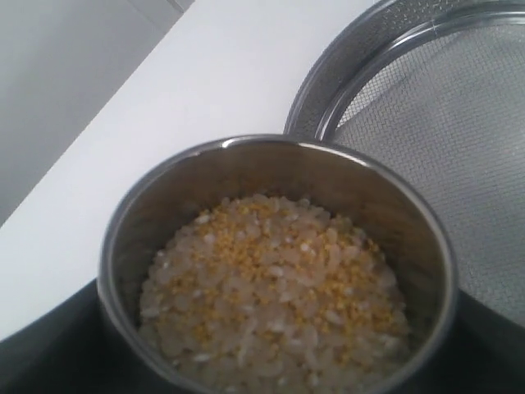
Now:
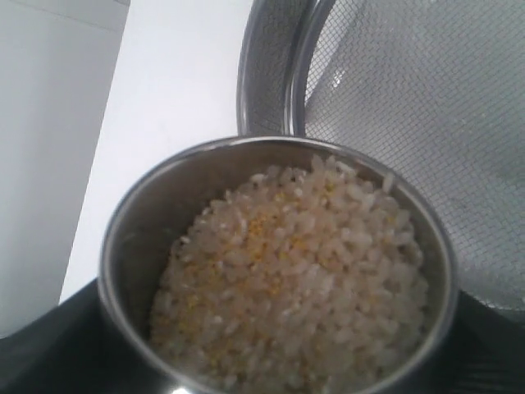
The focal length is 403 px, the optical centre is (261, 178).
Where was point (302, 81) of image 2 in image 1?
[341, 112]
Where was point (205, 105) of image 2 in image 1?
[235, 106]
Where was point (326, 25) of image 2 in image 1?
[376, 78]
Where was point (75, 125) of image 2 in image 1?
[66, 84]
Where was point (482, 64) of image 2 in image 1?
[485, 147]
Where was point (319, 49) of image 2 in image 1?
[363, 94]
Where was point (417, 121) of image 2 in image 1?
[423, 173]
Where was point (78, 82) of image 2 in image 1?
[87, 47]
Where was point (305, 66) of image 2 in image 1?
[348, 101]
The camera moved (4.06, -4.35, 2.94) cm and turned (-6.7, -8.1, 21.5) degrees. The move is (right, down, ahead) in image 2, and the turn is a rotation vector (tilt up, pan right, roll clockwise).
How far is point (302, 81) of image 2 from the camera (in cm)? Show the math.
Match in image 1: (341, 112)
Lens distortion: small
Without the rotation = (341, 112) rotated by (6.7, 8.1, -21.5) degrees = (363, 23)
Disparity in x = 363 - 302 = 61 px
Pixels from centre = 363 - 261 = 102 px
Depth = (focal length × move right - pixels from centre × move ahead) / disparity = (403 × 4.06 - 102 × 2.94) / 61 = (1636.18 - 299.88) / 61 = 1336.3 / 61 = 21.9 cm
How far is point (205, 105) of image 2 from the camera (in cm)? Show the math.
Match in image 1: (235, 106)
Lens distortion: small
Without the rotation = (235, 106) rotated by (6.7, 8.1, -21.5) degrees = (257, 62)
Disparity in x = 257 - 205 = 52 px
Pixels from centre = 257 - 261 = -4 px
Depth = (focal length × move right - pixels from centre × move ahead) / disparity = (403 × 4.06 - (-4) × 2.94) / 52 = (1636.18 - (-11.76)) / 52 = 1647.94 / 52 = 31.7 cm
